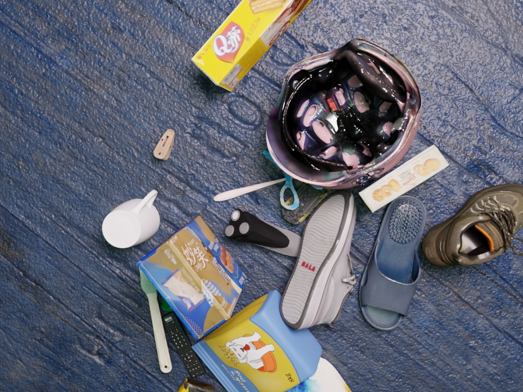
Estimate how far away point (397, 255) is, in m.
0.873
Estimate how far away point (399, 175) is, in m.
0.834
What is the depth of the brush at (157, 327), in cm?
96.4
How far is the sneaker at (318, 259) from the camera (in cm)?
91.4
